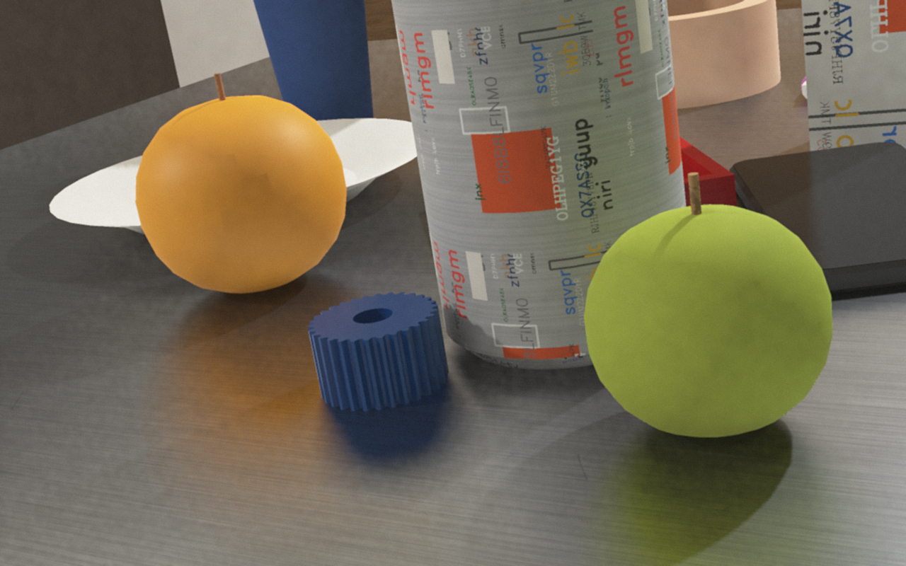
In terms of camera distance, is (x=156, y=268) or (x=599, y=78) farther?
(x=156, y=268)

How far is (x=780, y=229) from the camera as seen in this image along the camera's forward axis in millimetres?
302

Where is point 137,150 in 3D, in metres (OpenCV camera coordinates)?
(-0.204, -0.086, 0.805)

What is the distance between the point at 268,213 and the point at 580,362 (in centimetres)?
14.0

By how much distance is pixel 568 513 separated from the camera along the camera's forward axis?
291mm

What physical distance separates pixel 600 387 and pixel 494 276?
4.4 cm

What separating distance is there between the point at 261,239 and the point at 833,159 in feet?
0.771

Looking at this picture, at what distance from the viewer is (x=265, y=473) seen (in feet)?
1.098

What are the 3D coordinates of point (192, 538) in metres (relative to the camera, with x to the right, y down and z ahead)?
(-0.064, 0.063, 0.307)

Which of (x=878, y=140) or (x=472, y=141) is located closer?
(x=472, y=141)

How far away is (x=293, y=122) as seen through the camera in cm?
46.2

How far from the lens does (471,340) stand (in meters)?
0.377

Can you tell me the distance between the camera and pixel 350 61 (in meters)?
0.716

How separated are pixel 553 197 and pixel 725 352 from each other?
81 millimetres

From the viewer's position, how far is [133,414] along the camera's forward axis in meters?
0.388

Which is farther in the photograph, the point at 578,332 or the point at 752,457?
the point at 578,332

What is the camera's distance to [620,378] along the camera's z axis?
301 mm
